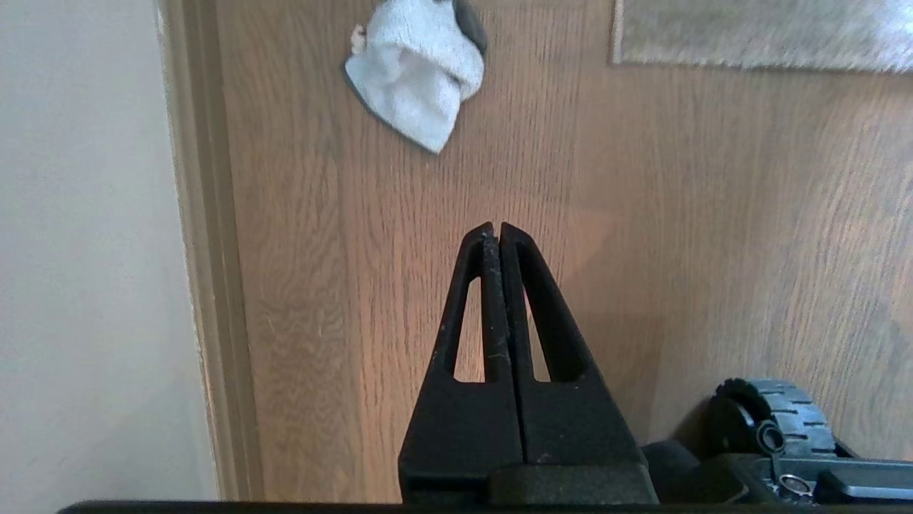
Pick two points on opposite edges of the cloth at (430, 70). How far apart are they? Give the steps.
Real size ≈ 11.6 cm
Edges: (365, 30), (471, 95)
Size in pixels = √((471 − 365)² + (95 − 30)²) = 124 px
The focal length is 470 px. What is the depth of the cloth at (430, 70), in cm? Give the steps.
Depth = focal length × real size / size in pixels = 470 × 11.6 / 124 = 44.0 cm
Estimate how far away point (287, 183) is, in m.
0.508
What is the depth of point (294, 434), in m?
0.594
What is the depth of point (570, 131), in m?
0.492
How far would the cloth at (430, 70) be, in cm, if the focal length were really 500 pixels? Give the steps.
Depth = focal length × real size / size in pixels = 500 × 11.6 / 124 = 46.8 cm
